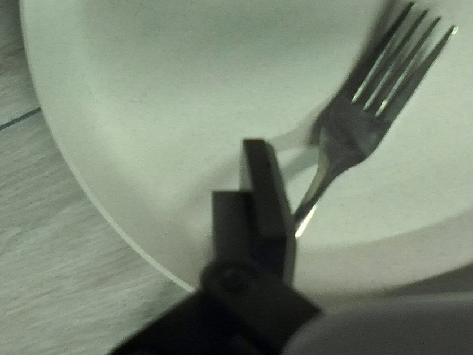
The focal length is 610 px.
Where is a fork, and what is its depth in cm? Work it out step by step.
Location: (360, 112)
Opposite edges: (303, 196), (429, 13)
Size in pixels = √((429 - 303)² + (196 - 13)²) = 222 px
Actual size ≈ 8.3 cm
Depth = focal length × actual size / size in pixels = 610 × 8.3 / 222 = 22.8 cm
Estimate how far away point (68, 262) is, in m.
0.279
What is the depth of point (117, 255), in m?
0.273
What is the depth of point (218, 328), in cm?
10.5
